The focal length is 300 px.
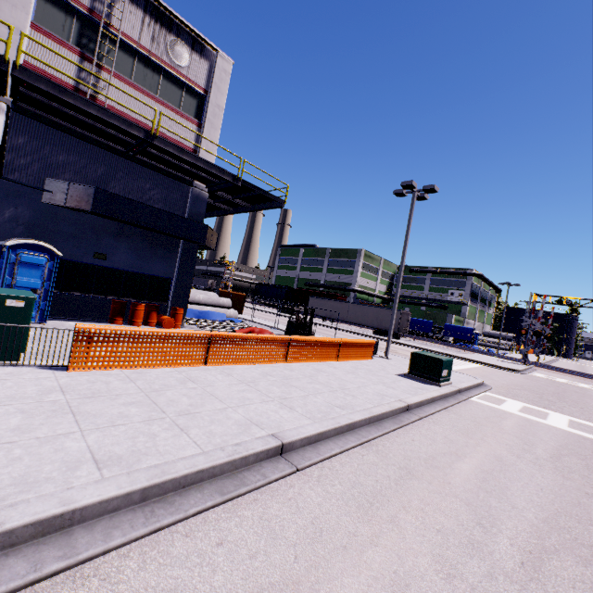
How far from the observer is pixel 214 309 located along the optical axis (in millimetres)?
21734

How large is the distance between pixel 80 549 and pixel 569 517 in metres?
6.72

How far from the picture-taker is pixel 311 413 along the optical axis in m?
6.45

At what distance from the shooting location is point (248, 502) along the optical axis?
148 inches

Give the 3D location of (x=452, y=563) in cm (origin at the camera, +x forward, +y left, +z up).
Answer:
(336, -177, -303)

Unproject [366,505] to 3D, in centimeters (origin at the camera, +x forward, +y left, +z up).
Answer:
(411, -97, -290)

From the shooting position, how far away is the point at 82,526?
2.90 meters

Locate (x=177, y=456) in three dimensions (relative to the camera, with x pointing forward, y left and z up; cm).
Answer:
(401, 161, -216)

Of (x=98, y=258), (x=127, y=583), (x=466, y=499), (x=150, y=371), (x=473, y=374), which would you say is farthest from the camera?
(x=473, y=374)

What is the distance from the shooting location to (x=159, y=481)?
3455 millimetres

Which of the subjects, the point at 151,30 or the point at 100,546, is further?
the point at 151,30

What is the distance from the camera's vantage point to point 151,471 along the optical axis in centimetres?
358

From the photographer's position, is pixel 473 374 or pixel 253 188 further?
pixel 473 374

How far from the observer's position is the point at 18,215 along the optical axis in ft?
37.4

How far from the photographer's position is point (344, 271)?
61125 mm

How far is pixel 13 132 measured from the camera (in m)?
11.1

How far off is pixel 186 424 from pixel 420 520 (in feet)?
12.2

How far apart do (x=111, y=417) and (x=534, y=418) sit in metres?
13.1

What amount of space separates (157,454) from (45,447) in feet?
4.36

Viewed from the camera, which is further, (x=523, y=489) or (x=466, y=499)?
(x=523, y=489)

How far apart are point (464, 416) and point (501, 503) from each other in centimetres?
492

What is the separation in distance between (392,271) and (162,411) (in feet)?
226

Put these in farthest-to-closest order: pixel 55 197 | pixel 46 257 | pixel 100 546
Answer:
pixel 55 197, pixel 46 257, pixel 100 546
